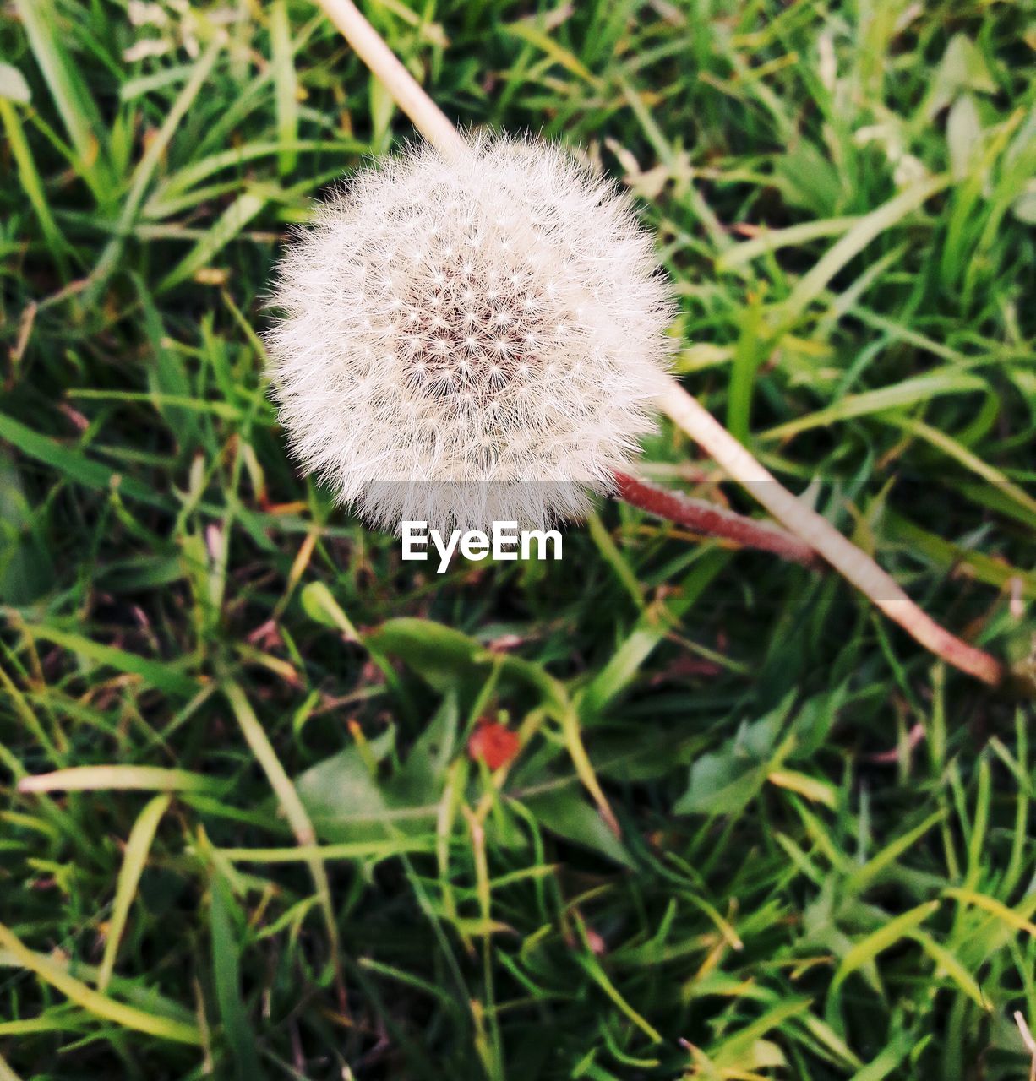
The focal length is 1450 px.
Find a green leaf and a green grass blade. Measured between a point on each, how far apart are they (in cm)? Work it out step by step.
Green leaf: pixel (120, 660), depth ~ 20.0 cm
Green grass blade: pixel (130, 881), depth ~ 19.3 cm
Offset across the image ~ 2.9 cm
Depth offset = 20.0 - 19.3 = 0.7 cm
Straight-line distance = sqrt(offset across the image**2 + depth offset**2) = sqrt(2.9**2 + 0.7**2) = 3.0 cm
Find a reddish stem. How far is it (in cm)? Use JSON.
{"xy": [715, 520], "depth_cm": 18.4}
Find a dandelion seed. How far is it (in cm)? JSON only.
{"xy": [471, 336], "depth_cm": 16.3}
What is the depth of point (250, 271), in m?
0.22
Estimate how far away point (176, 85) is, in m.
0.23
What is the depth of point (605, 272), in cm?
16.9
